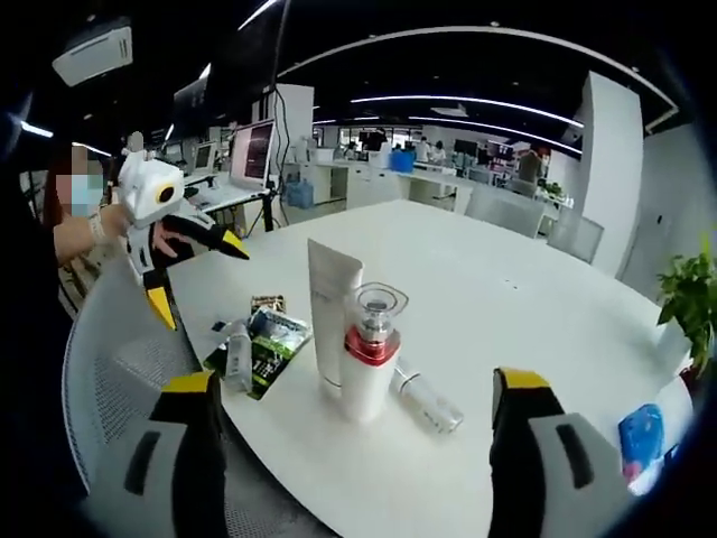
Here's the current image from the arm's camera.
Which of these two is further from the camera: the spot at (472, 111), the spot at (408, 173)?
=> The spot at (472, 111).
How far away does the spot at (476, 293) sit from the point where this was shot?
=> 0.464 meters.
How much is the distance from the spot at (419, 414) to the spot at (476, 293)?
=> 0.324 meters.
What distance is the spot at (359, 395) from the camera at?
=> 0.196 meters.
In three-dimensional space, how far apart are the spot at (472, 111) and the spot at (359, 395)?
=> 6.154 meters.
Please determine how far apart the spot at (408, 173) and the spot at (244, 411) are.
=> 2.983 meters.
